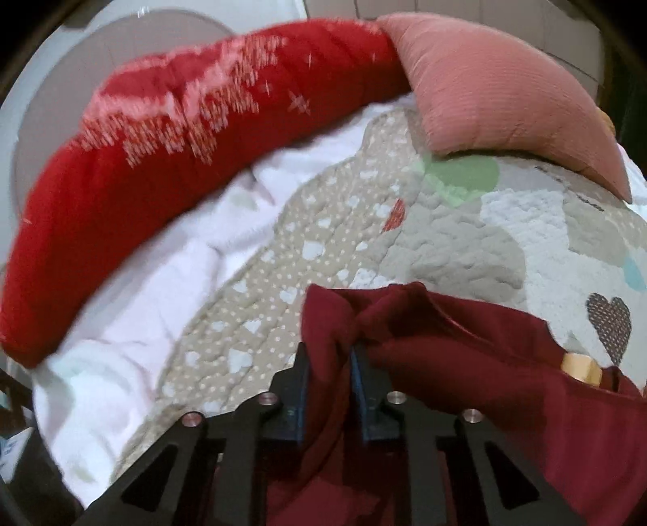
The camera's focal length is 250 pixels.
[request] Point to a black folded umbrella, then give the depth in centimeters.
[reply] not in the image
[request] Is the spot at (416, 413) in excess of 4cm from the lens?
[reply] yes
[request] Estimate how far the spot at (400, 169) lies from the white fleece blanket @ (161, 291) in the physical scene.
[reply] 25.7cm
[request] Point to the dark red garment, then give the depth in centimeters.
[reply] (424, 323), 13.1cm
